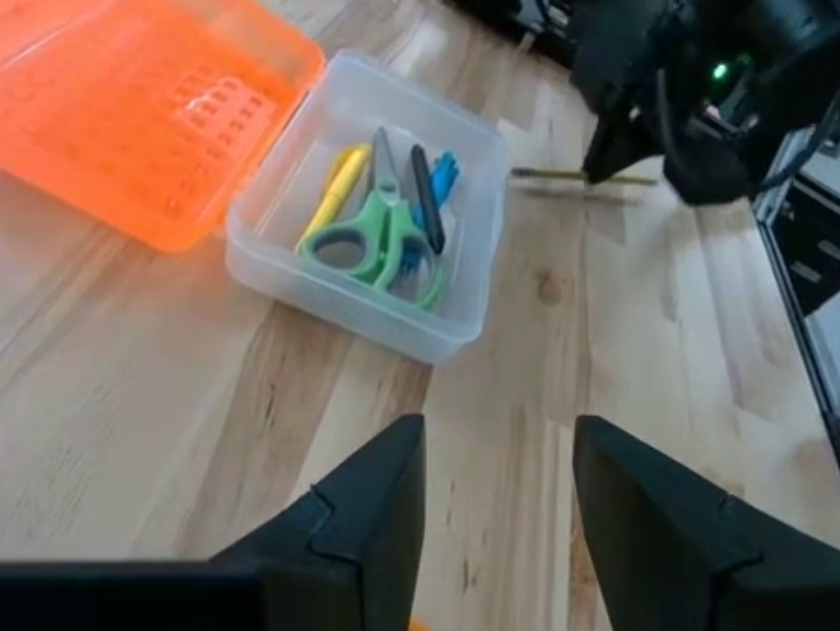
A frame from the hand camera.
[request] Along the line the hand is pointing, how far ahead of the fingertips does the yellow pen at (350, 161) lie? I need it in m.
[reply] 0.291 m
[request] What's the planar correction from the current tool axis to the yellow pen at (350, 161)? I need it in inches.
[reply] 2.9 in to the left, 1.3 in up
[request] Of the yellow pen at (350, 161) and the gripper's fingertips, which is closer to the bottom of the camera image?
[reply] the gripper's fingertips
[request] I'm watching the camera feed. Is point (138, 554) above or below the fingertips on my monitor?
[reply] below
